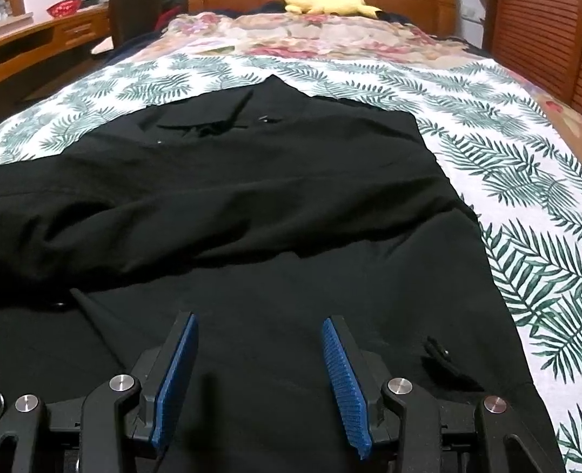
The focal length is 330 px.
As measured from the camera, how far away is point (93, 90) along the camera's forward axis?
62.4cm

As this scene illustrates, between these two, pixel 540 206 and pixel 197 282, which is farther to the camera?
pixel 540 206

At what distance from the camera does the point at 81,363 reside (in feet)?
0.487

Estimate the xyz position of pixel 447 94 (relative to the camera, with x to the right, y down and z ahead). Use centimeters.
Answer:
(31.1, -27.2, 55.7)

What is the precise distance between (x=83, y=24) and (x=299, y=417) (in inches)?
75.80

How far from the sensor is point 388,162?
271 millimetres

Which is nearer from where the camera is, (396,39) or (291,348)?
(291,348)

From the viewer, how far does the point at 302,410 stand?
0.135 m

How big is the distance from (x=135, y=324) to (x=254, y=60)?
748 millimetres

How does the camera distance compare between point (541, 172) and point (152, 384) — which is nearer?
point (152, 384)

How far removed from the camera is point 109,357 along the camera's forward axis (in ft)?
0.507

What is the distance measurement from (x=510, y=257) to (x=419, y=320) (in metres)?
0.138

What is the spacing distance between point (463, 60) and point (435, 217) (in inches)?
29.45

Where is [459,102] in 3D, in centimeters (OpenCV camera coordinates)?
(31.8, -24.4, 52.8)

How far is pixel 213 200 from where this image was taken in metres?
0.223

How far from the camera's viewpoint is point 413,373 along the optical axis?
14.0 centimetres

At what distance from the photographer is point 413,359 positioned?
5.77 inches

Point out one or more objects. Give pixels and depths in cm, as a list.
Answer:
- whole black coat [269, 211]: 23.1 cm
